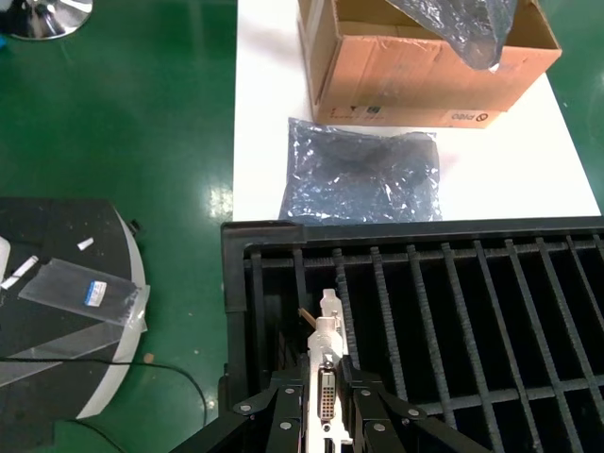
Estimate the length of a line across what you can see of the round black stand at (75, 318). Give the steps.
Actual size ~ 46.8 cm
Edges: (75, 199), (75, 418)
Apparent size = 418 - 199 = 219 px
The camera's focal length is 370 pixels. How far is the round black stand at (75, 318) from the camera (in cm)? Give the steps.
Depth = focal length * actual size / apparent size = 370 * 46.8 / 219 = 79.1 cm
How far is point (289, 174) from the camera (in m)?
0.52
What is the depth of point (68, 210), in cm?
84.2
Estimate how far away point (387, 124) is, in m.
0.59
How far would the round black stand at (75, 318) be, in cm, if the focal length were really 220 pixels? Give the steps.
Depth = focal length * actual size / apparent size = 220 * 46.8 / 219 = 47.0 cm
